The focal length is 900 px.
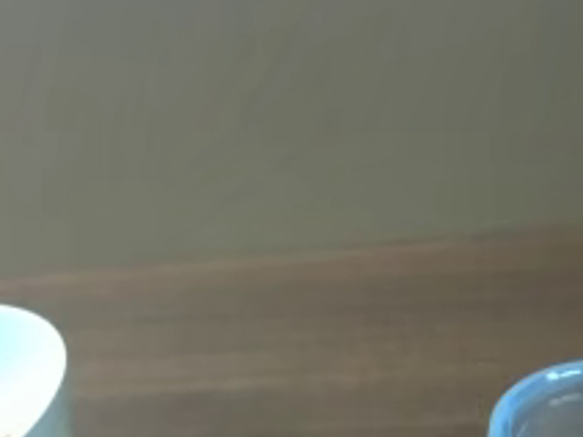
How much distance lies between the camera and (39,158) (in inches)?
25.71

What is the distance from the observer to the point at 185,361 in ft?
1.733

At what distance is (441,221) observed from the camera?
62.5cm

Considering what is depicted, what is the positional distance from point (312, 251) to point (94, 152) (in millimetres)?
169

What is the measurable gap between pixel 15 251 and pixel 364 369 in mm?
326

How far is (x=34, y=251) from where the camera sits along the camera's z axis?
0.686 m

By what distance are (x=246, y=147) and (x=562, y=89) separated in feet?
0.706

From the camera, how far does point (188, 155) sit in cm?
63.4

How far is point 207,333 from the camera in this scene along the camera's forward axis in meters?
0.557

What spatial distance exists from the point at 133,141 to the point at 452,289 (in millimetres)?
247

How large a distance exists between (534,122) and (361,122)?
0.377 ft

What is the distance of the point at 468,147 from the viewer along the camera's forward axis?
1.973ft

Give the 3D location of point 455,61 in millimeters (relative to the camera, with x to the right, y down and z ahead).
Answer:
(107, -101, 580)

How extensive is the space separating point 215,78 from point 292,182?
0.291ft

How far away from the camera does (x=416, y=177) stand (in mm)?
615

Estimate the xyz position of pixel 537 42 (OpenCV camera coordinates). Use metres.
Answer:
(0.157, -0.111, 0.567)

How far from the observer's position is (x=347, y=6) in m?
0.577

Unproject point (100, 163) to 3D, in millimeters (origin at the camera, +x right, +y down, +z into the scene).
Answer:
(-135, -38, 648)
